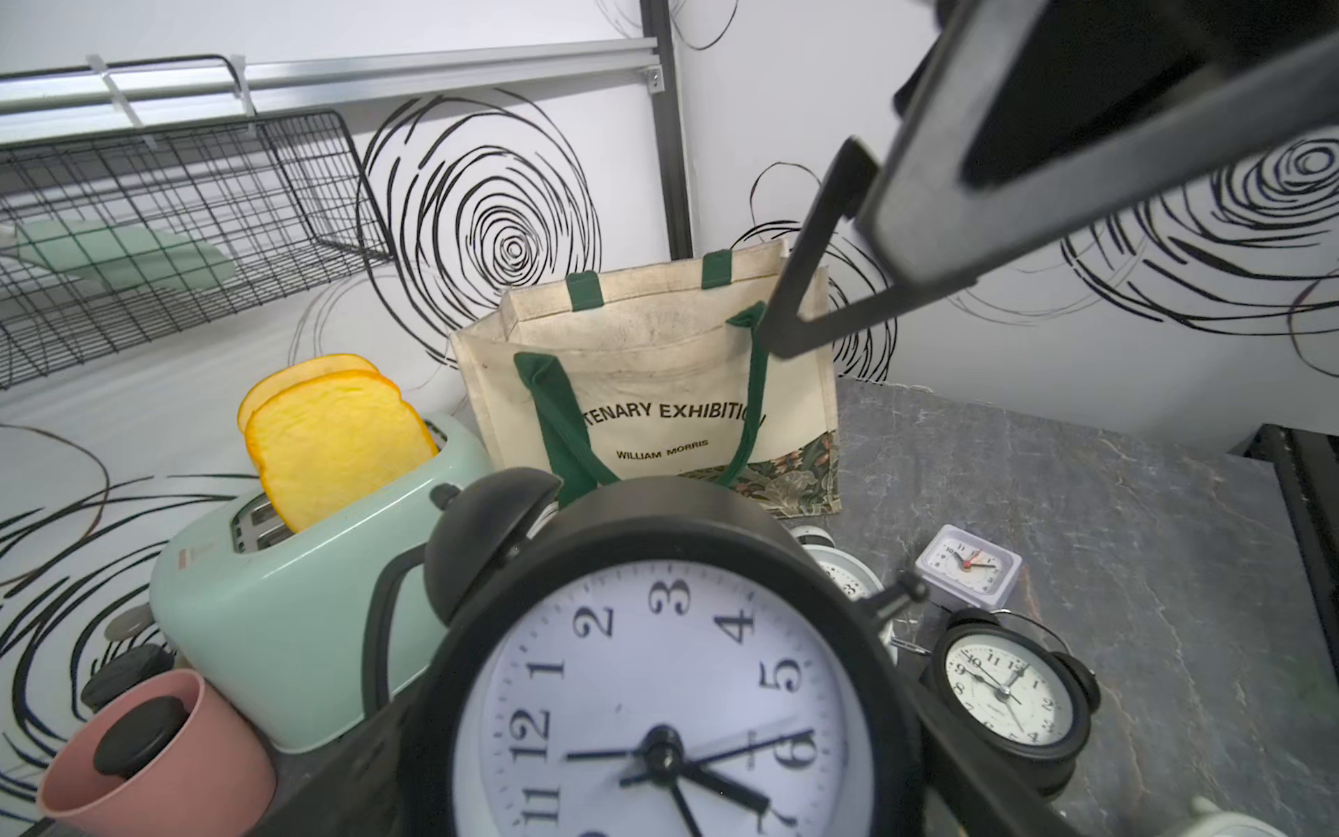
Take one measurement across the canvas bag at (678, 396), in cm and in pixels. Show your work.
Real size ≈ 32.0 cm
Opposite edges: (480, 428), (833, 372)
Size in the image = sqrt((833 - 480)^2 + (428 - 372)^2) = 357 px
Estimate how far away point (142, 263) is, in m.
0.30
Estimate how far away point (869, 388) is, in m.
0.66
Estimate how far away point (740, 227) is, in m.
0.75
